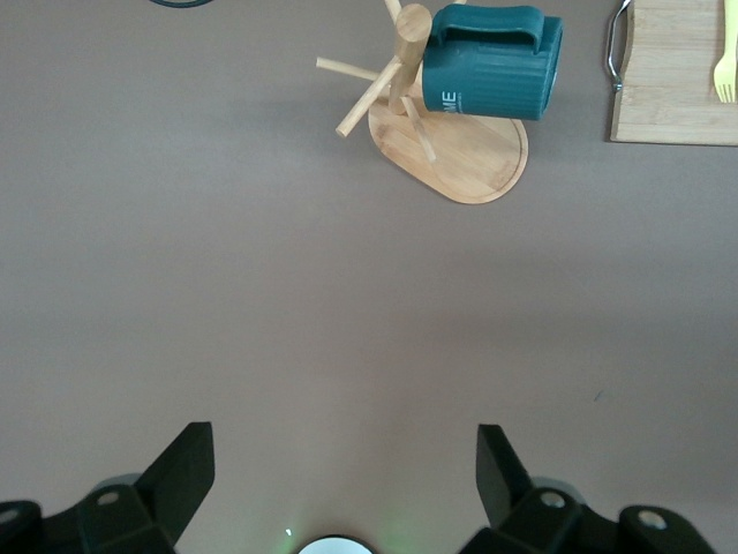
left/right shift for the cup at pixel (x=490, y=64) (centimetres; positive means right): 9.9
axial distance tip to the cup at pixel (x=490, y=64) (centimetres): 18.9
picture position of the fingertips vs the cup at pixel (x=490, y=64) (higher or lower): lower
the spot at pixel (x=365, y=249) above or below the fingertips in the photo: above
